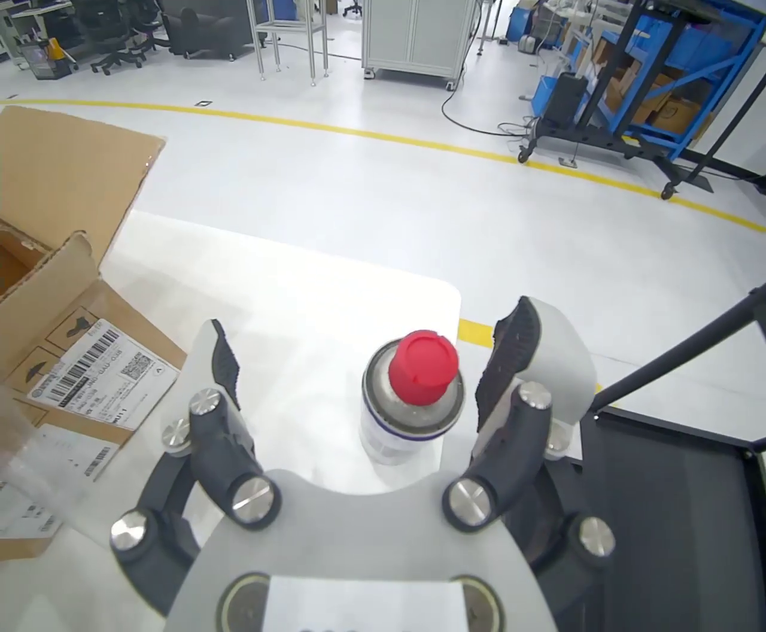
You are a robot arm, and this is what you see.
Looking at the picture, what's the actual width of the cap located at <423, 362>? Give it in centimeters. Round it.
About 3 centimeters

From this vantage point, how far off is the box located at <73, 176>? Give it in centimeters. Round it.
About 22 centimeters

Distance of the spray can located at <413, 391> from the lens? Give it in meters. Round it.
About 0.14 meters

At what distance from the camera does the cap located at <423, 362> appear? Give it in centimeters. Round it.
About 14 centimeters

